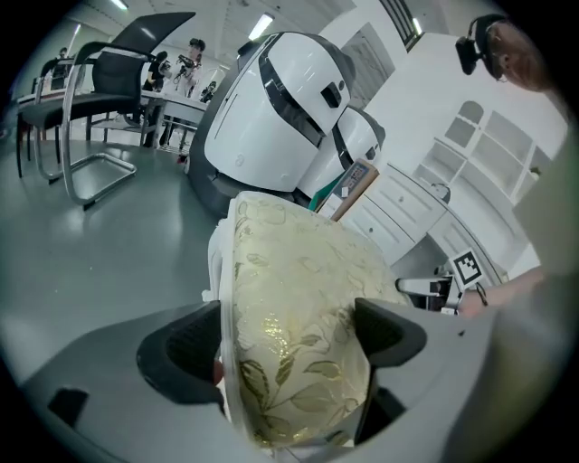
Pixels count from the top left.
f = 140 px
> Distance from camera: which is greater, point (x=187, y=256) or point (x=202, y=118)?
Point (x=202, y=118)
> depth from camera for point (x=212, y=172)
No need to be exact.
Roughly 59 cm
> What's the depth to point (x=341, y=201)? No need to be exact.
Roughly 82 cm
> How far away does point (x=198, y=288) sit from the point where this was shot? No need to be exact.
Roughly 38 cm
